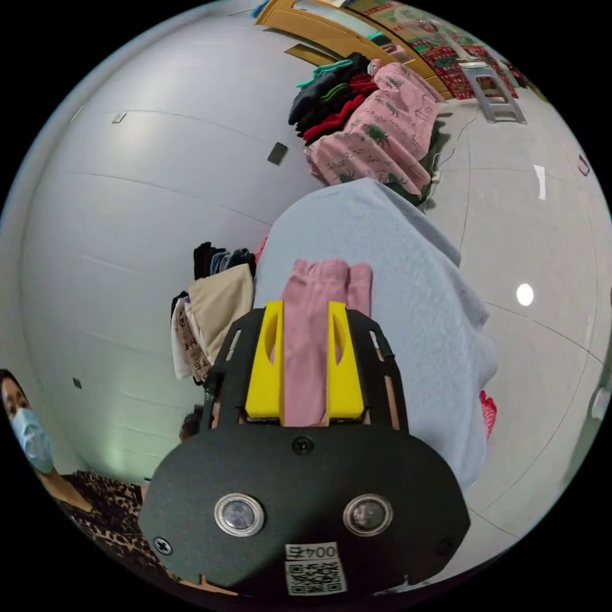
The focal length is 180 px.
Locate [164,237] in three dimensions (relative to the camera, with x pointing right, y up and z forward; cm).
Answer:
(-93.2, 48.5, 87.7)

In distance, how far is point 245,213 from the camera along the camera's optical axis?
104.6 centimetres

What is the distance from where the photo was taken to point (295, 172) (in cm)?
108.1

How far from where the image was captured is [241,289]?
0.694 meters

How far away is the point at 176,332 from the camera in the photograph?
635 millimetres

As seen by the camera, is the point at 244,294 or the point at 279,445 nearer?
the point at 279,445

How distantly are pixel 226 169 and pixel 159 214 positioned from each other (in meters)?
0.541

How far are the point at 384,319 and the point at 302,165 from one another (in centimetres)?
140.6

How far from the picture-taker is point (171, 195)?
81.3cm

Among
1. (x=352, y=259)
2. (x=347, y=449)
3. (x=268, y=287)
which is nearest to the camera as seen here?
(x=347, y=449)

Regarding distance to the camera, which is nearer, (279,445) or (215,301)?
(279,445)

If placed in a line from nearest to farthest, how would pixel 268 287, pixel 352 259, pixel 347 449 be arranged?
1. pixel 347 449
2. pixel 352 259
3. pixel 268 287

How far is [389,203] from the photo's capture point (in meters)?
0.270

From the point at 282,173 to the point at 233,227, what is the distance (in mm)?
543

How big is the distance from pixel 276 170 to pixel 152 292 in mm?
1226

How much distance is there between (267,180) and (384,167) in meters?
0.776

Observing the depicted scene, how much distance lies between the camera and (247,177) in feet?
3.189

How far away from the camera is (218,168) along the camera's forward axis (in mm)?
879

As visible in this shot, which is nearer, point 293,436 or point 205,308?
point 293,436

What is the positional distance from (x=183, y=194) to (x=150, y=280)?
61.8 centimetres

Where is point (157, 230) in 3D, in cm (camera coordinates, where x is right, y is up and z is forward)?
(-97.7, 53.3, 84.5)

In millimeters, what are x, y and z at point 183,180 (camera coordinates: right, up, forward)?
(-819, 873, 816)

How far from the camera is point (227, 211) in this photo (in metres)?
0.998
